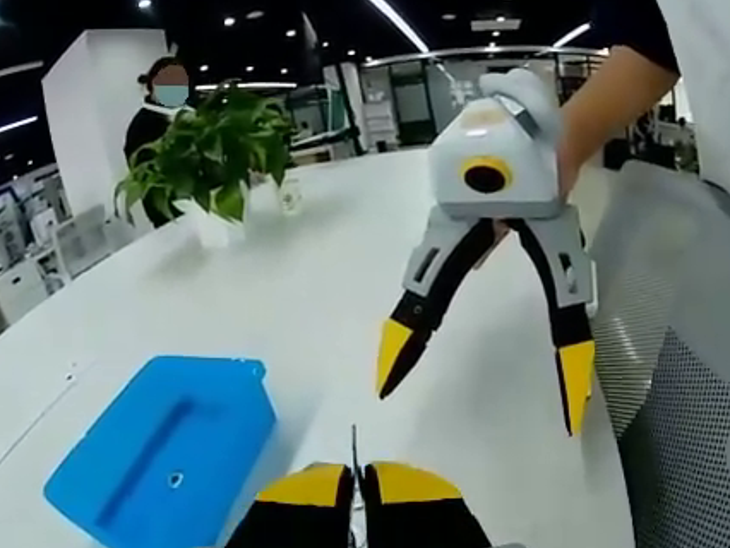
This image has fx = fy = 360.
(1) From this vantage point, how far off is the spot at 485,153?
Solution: Roughly 17 centimeters.
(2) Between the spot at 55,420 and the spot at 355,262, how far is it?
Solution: 46 centimeters
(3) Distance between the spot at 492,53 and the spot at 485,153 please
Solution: It's about 618 centimeters.
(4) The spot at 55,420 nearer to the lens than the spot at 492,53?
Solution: yes
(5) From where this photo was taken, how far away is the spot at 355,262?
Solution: It's 53 centimeters away.
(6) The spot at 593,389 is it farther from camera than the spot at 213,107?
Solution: no
